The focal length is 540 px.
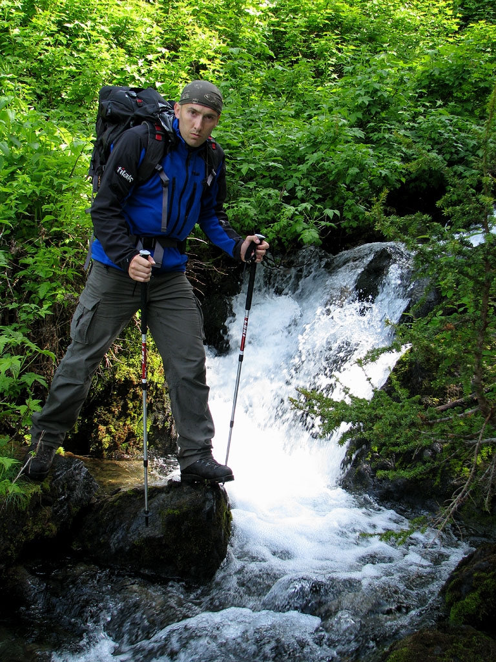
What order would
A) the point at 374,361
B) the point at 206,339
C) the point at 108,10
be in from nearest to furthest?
the point at 374,361
the point at 206,339
the point at 108,10

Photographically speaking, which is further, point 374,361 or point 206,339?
point 206,339

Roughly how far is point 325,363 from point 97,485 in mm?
3773

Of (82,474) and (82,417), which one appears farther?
(82,417)

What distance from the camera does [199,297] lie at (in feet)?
29.6

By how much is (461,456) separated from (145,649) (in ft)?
8.22

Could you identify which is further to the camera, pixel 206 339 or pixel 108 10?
pixel 108 10

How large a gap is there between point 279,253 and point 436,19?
9203mm

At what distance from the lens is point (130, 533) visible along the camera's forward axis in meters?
4.25

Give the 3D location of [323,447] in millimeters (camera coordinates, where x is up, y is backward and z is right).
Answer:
(-1447, -6723, 934)

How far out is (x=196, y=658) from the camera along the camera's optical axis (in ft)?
11.3

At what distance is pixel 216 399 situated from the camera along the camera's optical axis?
27.0ft

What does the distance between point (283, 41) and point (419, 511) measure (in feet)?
41.4

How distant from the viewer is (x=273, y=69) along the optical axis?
11453 mm

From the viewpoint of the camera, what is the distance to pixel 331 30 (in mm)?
14070

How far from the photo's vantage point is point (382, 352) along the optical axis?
373 cm

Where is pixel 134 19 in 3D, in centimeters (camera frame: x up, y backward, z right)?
(668, -1161, -243)

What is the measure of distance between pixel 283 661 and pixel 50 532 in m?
1.99

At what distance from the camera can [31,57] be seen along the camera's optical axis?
10195 mm

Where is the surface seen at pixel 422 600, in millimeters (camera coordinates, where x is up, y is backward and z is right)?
(-1997, -4012, 1289)

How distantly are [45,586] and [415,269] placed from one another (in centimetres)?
345

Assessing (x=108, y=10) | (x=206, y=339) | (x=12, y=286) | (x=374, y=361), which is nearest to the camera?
(x=374, y=361)

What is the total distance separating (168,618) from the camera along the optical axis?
376cm
